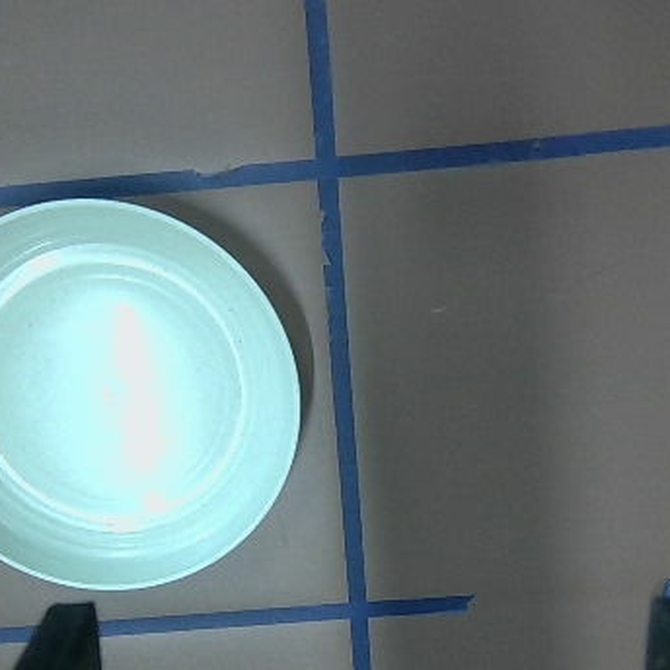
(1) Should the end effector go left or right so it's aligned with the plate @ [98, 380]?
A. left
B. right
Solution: A
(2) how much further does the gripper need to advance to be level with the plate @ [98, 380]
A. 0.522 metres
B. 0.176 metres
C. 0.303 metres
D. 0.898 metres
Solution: C
